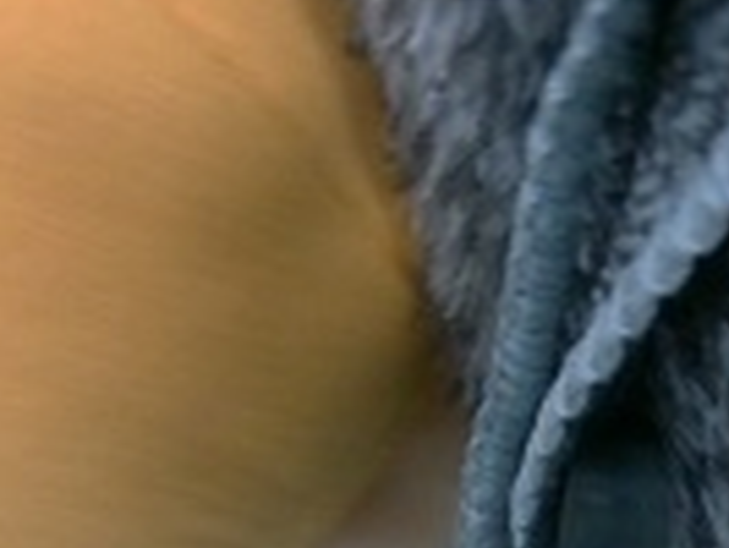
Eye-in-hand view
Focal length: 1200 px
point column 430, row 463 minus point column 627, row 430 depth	2 inches.
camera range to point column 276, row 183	4 inches.
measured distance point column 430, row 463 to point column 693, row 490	2 inches.
